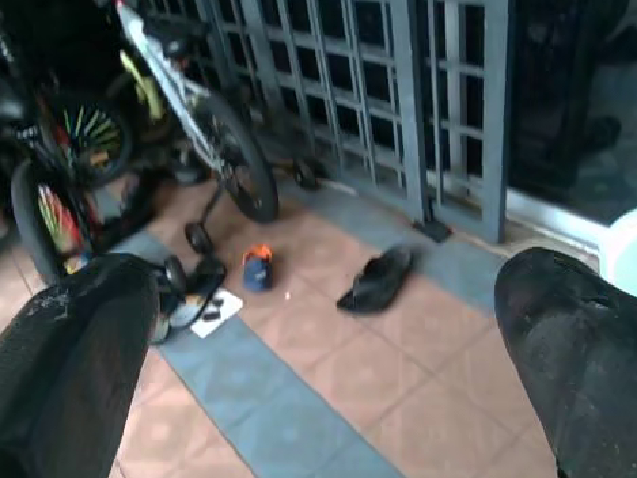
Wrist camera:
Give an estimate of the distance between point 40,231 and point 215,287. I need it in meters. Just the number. 0.41
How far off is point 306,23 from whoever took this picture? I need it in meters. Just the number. 1.32
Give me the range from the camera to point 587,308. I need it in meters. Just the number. 0.08
